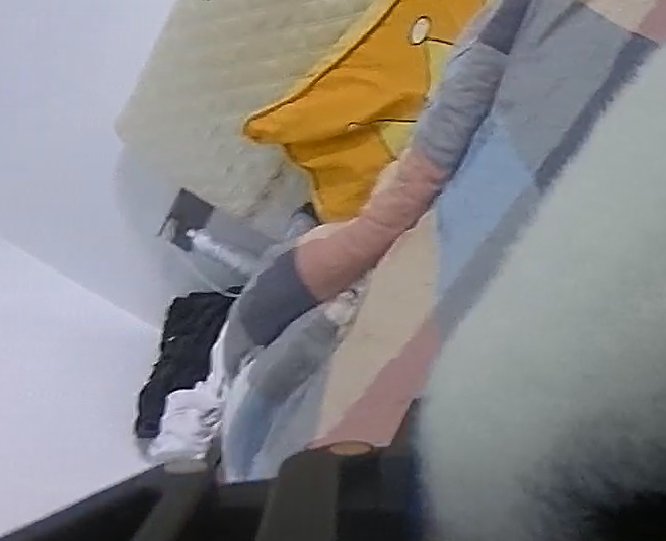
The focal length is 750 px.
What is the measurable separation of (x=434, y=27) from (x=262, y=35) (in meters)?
0.40

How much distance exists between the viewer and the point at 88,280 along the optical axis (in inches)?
73.94

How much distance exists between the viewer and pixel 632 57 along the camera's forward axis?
58.2 centimetres

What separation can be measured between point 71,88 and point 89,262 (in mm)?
458

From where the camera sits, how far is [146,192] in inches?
67.78

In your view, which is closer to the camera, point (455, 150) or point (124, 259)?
point (455, 150)

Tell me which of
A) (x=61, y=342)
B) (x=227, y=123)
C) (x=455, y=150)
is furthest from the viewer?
(x=61, y=342)

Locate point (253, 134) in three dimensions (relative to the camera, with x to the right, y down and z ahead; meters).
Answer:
(-0.147, -0.243, 1.338)

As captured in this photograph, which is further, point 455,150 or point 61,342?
point 61,342

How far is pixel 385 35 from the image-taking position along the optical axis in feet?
3.90

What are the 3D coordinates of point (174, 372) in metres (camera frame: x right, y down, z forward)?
(-0.350, 0.219, 1.601)

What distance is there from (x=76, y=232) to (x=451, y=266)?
1298 mm

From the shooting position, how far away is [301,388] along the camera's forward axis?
1.02 metres

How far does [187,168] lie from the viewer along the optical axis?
5.111 ft

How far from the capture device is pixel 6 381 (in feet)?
5.12

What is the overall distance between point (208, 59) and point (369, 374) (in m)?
0.84

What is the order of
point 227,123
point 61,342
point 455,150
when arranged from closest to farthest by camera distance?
1. point 455,150
2. point 227,123
3. point 61,342

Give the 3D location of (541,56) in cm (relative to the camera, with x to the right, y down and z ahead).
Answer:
(22.6, -23.9, 78.2)

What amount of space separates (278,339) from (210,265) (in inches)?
27.40

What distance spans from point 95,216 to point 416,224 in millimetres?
1091

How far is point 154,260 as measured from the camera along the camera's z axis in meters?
1.82

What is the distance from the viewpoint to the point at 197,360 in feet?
5.31
